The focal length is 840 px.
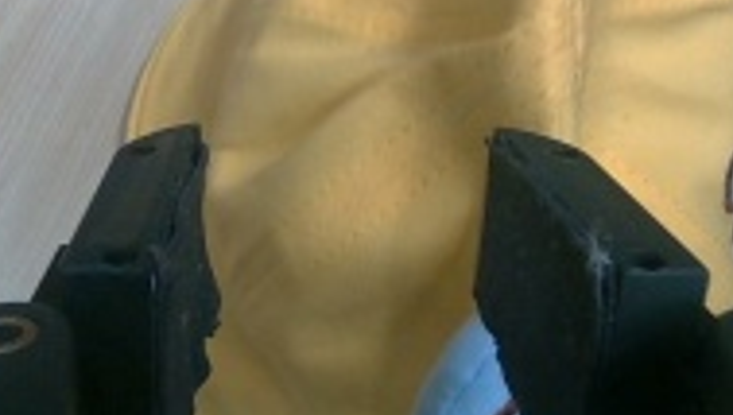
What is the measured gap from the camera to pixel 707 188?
0.622 feet

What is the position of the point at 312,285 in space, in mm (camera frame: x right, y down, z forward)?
(-12, 17, 182)

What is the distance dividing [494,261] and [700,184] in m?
0.097

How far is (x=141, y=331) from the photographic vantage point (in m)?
0.076

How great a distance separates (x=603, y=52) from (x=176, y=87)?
0.435ft

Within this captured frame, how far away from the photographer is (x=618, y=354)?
0.263 feet

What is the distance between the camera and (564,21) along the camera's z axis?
14.9 cm

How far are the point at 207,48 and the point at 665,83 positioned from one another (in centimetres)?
13.0

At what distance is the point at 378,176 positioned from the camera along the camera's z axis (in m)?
0.174

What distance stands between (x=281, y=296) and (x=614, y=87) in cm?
8.4

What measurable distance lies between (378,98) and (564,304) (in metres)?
0.092

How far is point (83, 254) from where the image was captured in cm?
7.7

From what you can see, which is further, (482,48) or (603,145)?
(603,145)

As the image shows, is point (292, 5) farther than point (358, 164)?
Yes

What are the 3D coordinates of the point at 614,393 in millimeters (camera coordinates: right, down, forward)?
(22, 17, 81)

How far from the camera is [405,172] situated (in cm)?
17.3

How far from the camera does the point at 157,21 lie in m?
0.278

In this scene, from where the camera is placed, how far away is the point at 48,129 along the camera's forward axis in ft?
0.871

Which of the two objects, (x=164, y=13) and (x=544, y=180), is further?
(x=164, y=13)

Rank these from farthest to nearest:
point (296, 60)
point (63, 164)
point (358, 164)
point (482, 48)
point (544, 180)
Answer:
point (63, 164) > point (296, 60) > point (358, 164) > point (482, 48) > point (544, 180)

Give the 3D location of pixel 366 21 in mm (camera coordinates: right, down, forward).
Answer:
(-1, -43, 194)

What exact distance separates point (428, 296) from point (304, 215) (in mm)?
31

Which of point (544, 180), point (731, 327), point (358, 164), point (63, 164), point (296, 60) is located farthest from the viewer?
point (63, 164)
